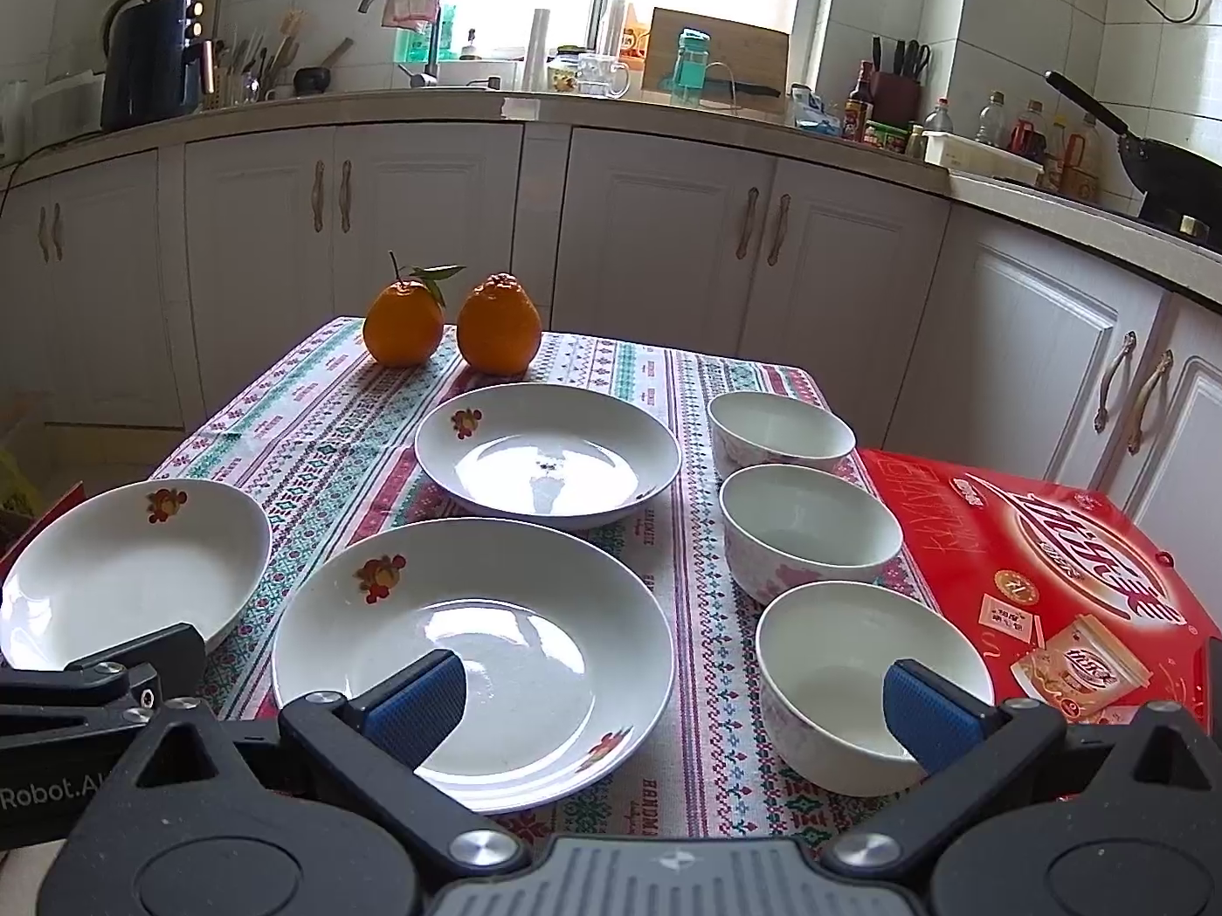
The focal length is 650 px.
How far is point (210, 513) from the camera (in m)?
0.32
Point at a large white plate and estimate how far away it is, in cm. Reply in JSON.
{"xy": [560, 457], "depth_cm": 47.0}
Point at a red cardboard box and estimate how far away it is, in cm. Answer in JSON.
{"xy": [1080, 614], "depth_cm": 43.4}
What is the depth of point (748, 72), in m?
1.31
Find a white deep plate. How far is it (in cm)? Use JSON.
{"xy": [560, 637], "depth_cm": 31.7}
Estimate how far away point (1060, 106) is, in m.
1.17
